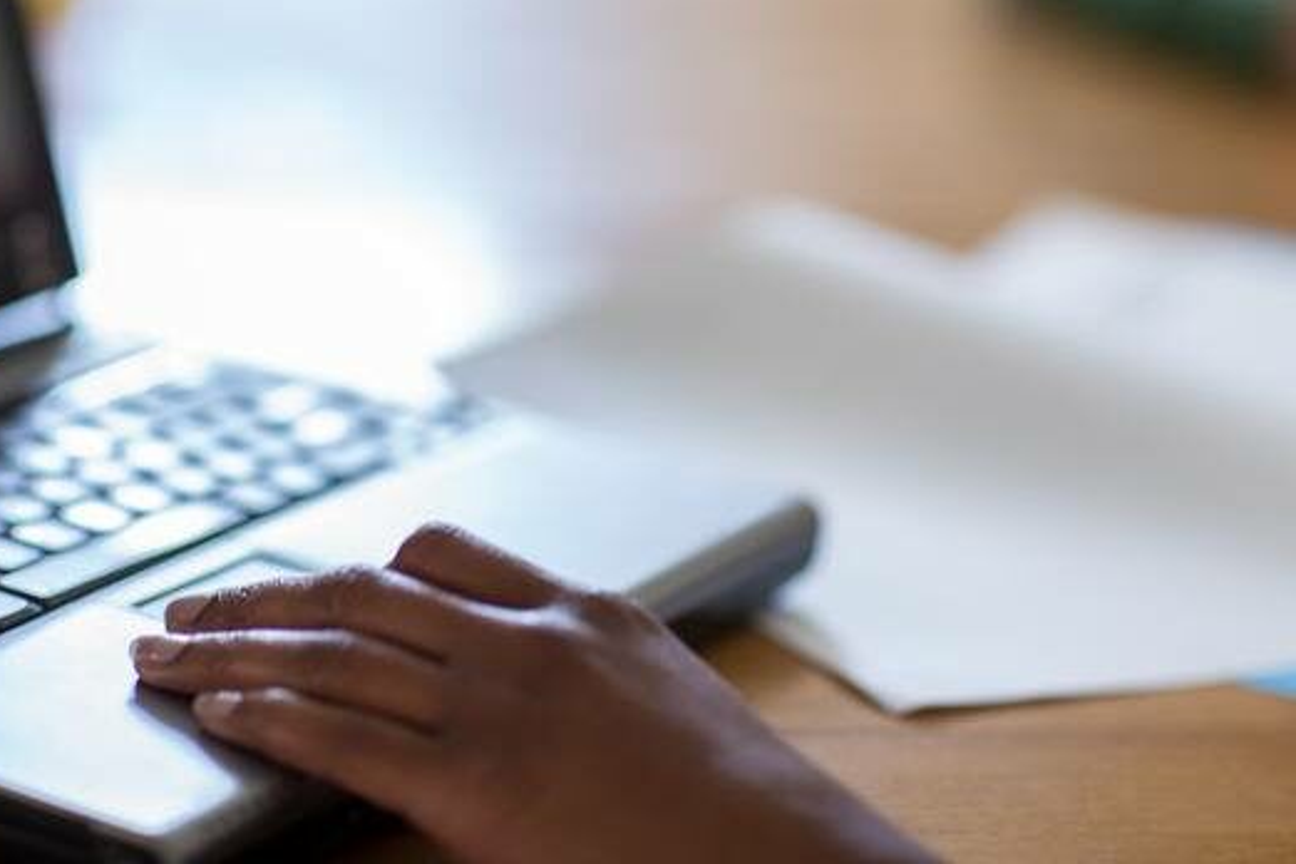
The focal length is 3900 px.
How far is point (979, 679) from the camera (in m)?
1.150
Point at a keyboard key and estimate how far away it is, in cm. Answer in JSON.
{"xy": [120, 552], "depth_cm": 109.6}
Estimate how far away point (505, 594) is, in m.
1.041
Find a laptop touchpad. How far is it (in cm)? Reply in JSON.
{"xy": [222, 582], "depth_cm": 109.3}
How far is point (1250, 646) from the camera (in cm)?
117.9
